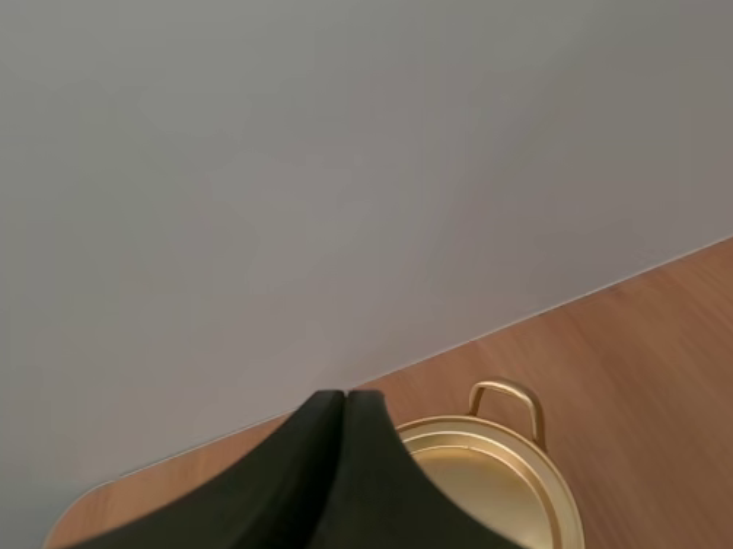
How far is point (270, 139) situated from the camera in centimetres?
36.7

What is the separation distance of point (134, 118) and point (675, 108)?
375 millimetres

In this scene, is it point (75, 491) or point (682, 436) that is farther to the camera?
point (75, 491)

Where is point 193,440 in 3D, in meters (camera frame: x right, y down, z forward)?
(-0.158, 0.152, 0.531)

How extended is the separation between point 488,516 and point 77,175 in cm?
31.9

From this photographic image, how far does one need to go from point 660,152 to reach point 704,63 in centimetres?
7.0

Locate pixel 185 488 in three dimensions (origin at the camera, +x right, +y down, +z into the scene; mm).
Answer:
(-157, 187, 506)

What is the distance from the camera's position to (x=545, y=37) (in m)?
0.36

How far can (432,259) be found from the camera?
45.1cm

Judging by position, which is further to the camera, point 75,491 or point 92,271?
point 75,491

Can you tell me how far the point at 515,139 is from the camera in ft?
1.30

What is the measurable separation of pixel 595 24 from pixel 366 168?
17.8cm

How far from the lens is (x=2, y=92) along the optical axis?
0.32 meters

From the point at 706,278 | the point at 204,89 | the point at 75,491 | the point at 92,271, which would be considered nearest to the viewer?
the point at 204,89

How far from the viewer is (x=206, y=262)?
416 millimetres

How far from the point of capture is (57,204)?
368 mm

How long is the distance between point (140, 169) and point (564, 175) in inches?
11.79

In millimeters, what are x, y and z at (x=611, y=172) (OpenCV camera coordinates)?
(192, -80, 430)

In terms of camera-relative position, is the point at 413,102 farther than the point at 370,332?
No

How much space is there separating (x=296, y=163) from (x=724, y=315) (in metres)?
0.36

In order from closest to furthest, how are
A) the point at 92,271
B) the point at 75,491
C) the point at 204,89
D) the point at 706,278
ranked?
1. the point at 204,89
2. the point at 92,271
3. the point at 706,278
4. the point at 75,491

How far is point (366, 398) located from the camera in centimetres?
12.0

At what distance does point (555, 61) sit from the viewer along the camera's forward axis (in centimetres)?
36.9
